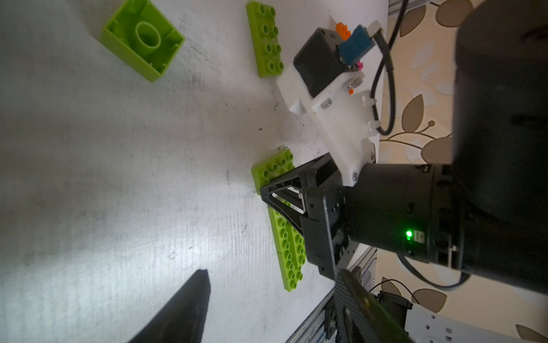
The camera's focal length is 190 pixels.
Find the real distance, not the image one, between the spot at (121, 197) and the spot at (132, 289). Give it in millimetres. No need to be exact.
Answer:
62 mm
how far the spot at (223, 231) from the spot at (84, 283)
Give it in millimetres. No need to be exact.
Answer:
98 mm
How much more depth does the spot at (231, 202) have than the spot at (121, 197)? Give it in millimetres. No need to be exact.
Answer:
66 mm
